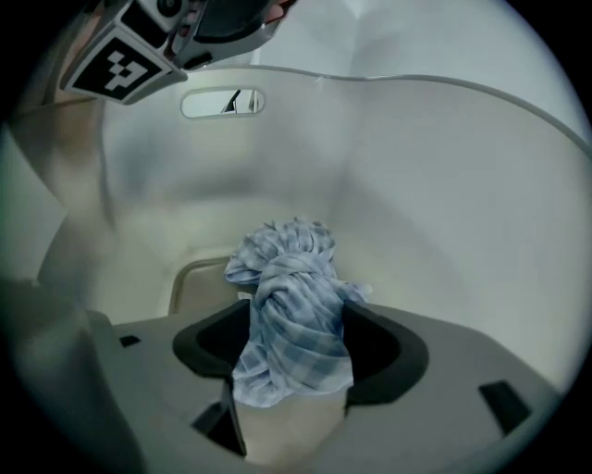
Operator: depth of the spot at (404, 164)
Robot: 16.7 cm.
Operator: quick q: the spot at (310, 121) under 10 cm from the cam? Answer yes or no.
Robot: No.
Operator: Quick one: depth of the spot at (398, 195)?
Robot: 19.3 cm.
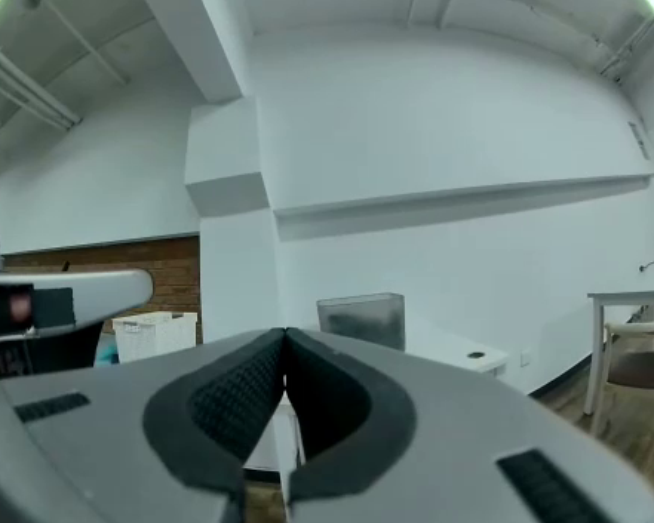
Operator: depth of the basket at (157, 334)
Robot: 69.6 cm.
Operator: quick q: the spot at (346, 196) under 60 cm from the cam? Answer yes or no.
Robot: No.
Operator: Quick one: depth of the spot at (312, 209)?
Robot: 116.8 cm.
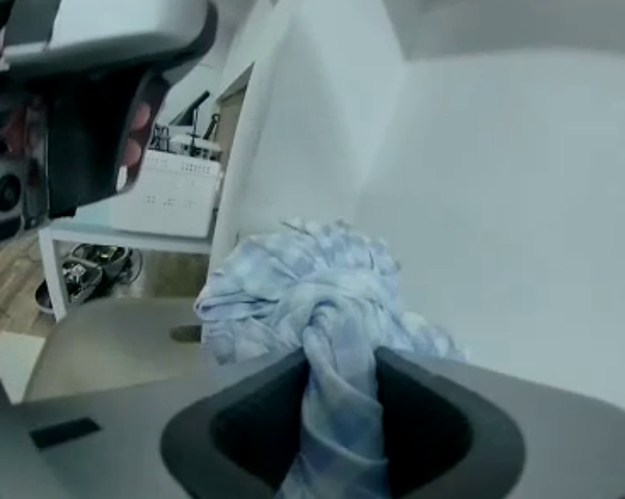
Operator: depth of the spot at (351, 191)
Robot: 40.9 cm.
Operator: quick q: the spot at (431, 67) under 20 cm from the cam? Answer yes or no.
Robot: No.
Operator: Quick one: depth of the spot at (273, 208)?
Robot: 37.6 cm.
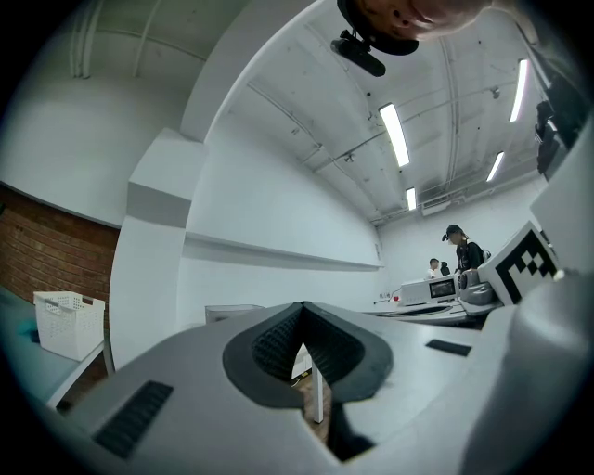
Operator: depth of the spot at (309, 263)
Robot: 180.8 cm.
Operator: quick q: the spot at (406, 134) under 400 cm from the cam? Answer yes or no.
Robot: Yes.
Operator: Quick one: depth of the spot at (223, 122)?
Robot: 120.7 cm.
